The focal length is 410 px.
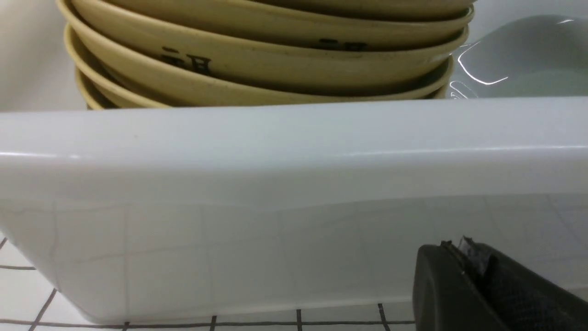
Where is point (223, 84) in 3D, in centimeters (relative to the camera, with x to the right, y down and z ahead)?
(-2.7, -3.2, 15.5)

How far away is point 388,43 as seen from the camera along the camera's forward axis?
0.522ft

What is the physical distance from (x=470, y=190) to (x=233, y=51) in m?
0.093

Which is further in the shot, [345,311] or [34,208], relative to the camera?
[345,311]

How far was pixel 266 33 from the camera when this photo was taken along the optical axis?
14.7 cm

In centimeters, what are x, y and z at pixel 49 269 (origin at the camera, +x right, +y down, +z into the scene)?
(-10.4, 4.2, 17.6)

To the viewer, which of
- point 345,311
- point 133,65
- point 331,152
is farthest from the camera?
point 345,311

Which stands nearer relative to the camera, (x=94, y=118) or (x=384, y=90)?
(x=94, y=118)

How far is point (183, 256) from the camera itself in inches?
6.84

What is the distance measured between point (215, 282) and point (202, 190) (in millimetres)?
91

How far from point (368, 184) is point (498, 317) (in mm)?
49

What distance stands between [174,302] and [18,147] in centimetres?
11.9

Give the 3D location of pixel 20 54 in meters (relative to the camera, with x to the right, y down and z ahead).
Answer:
(-0.134, -0.057, 0.203)

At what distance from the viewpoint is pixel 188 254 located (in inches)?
6.83

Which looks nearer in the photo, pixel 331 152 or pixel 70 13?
pixel 331 152

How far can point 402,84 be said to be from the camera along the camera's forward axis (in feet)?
0.592

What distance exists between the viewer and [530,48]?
1.011ft

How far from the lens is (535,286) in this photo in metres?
0.093

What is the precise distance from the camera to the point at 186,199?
4.69 inches

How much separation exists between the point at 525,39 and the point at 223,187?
0.290 metres

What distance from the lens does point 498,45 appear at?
0.314 metres

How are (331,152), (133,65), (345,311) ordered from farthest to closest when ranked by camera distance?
1. (345,311)
2. (133,65)
3. (331,152)

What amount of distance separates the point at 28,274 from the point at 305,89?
7.80 inches
